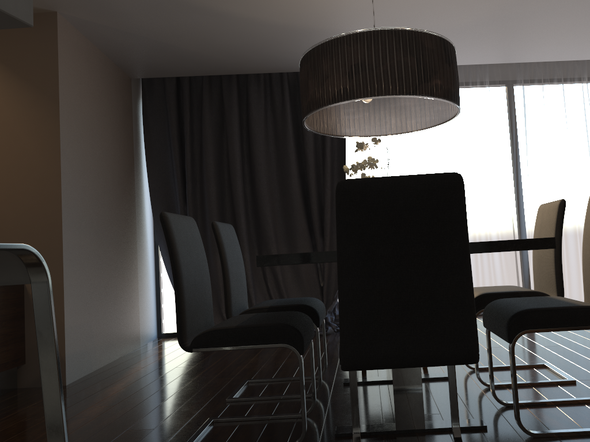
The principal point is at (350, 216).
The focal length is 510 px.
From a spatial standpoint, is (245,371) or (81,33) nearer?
(245,371)

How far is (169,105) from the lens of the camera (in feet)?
16.4

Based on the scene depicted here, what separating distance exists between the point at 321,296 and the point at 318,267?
0.98ft

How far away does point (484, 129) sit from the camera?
539 cm

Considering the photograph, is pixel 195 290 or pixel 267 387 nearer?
pixel 195 290

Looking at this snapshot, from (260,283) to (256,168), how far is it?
1127 mm

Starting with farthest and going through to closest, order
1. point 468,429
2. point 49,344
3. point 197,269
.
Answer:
point 197,269 → point 468,429 → point 49,344

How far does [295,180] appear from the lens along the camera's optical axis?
16.5ft

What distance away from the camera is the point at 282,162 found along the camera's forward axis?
5068mm

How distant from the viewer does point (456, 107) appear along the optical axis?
8.12ft

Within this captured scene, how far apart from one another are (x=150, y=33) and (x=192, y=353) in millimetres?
2538

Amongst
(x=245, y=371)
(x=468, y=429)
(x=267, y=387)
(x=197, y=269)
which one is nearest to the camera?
(x=468, y=429)

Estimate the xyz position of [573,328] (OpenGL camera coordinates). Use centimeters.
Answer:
(86, -43, -196)

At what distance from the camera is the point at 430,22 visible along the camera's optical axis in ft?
13.0

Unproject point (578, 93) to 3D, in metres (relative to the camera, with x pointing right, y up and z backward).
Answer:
(2.48, 1.33, -5.50)

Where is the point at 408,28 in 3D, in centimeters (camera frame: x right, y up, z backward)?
(25, 83, -223)

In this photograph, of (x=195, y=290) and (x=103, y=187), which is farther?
(x=103, y=187)

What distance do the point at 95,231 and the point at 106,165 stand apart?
1.94ft

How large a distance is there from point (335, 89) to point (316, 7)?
5.39ft

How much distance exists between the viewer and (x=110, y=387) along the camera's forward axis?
3.16 meters

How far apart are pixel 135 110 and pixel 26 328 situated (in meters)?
2.31

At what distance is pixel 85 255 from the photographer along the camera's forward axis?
365 centimetres

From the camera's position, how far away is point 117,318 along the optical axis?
13.6ft
